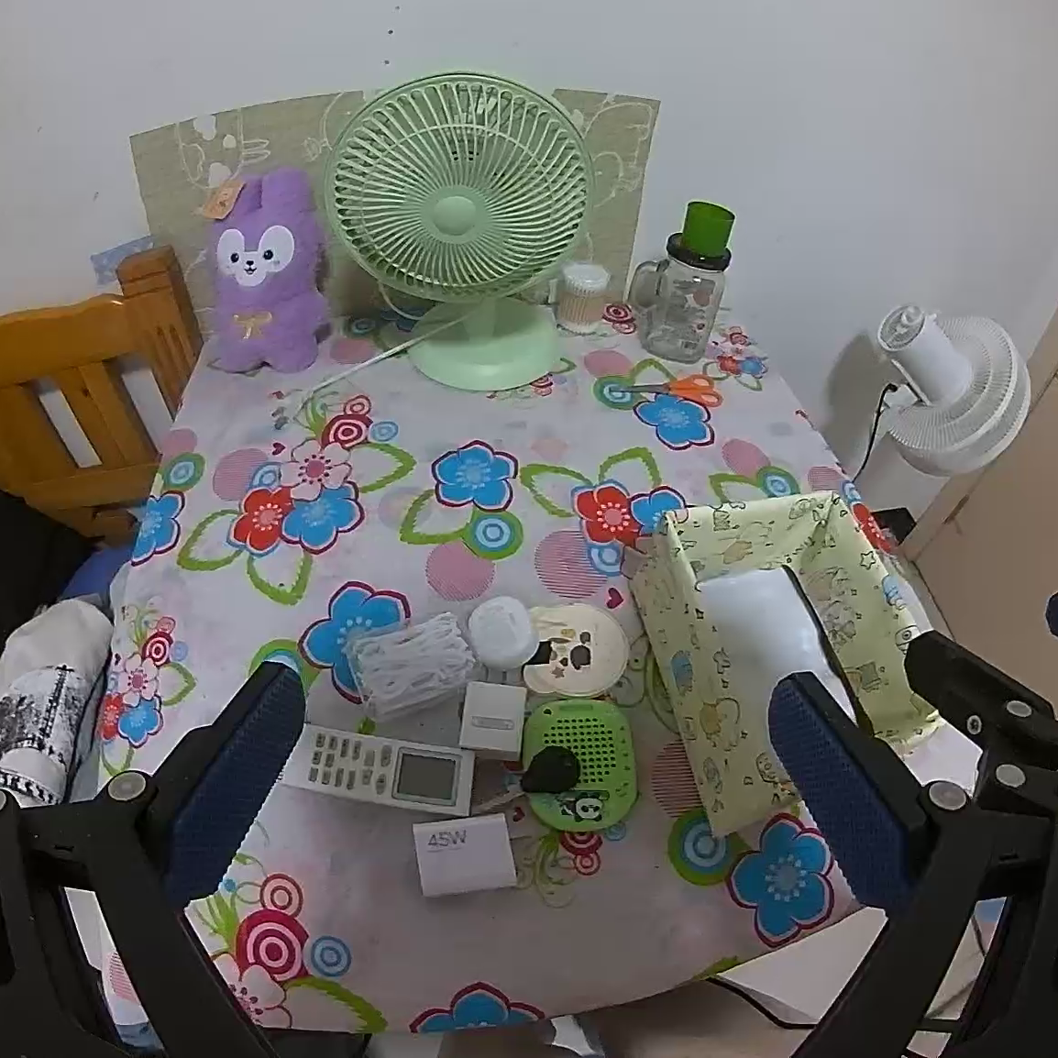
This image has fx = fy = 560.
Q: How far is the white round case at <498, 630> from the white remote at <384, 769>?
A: 4.9 inches
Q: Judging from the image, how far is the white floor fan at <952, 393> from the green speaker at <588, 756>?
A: 30.8 inches
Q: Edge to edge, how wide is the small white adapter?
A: 1.5 inches
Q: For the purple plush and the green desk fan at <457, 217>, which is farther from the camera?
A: the purple plush
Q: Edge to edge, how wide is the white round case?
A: 1.8 inches
